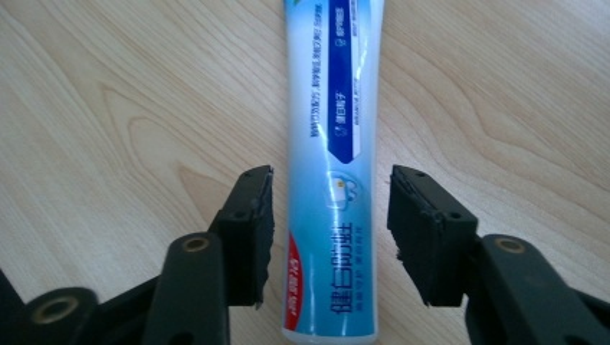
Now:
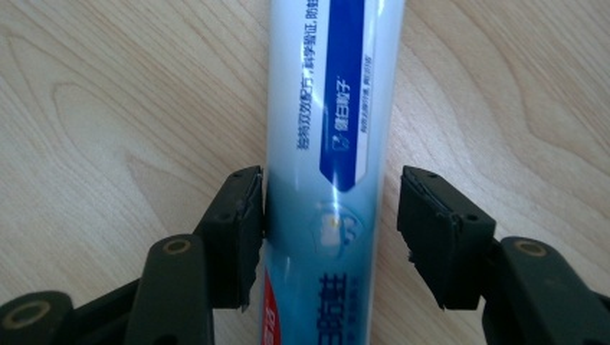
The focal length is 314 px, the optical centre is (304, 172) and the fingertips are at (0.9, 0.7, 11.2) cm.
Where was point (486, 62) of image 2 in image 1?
[445, 88]
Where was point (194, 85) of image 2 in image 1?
[233, 114]
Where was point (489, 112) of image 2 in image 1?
[453, 122]
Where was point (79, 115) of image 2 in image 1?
[146, 139]
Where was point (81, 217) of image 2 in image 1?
[138, 217]
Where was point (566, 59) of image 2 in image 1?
[502, 83]
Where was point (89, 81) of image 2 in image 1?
[156, 115]
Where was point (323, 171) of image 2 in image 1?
[329, 149]
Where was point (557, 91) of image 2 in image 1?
[500, 105]
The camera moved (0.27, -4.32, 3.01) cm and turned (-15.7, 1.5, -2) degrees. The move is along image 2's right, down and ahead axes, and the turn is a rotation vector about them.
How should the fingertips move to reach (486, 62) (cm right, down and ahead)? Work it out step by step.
Match in image 1: (445, 88)
Lens distortion: small
With the camera's turn undone = (445, 88) rotated by (15.7, -1.5, 2) degrees = (456, -7)
Shift in y = -7 - 62 = -69 px
Pixels from centre = -7 - 172 = -179 px
Depth = (focal length · move down - pixels from centre · move ahead) / shift = (314 · (-4.32) - (-179) · 3.01) / (-69) = (-1356.48 - (-538.79)) / (-69) = -817.69 / (-69) = 11.9 cm
Right of the camera = (x - centre x) · depth / focal length = (486 - 304) · 11.9 / 314 = 6.9 cm
Down from the camera = (y - centre y) · depth / focal length = (62 - 172) · 11.9 / 314 = -4.2 cm
From the fingertips = (right, down, depth) - fingertips = (6.9, -4.2, 11.9) - (0.9, 0.7, 11.2) = (6.0, -4.9, 0.7) cm
Would closing now pinch that exact spot? no
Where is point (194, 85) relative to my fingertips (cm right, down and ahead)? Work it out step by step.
Match in image 1: (233, 114)
Lens distortion: small
With the camera's turn undone = (233, 114) rotated by (15.7, -1.5, 2) degrees = (221, 14)
Shift in y = 14 - 85 = -71 px
Pixels from centre = 14 - 172 = -158 px
Depth = (focal length · move down - pixels from centre · move ahead) / shift = (314 · (-4.32) - (-158) · 3.01) / (-71) = (-1356.48 - (-475.58)) / (-71) = -880.9 / (-71) = 12.4 cm
Right of the camera = (x - centre x) · depth / focal length = (194 - 304) · 12.4 / 314 = -4.3 cm
Down from the camera = (y - centre y) · depth / focal length = (85 - 172) · 12.4 / 314 = -3.4 cm
From the fingertips = (right, down, depth) - fingertips = (-4.3, -3.4, 12.4) - (0.9, 0.7, 11.2) = (-5.2, -4.1, 1.2) cm
Would closing now pinch that exact spot? no
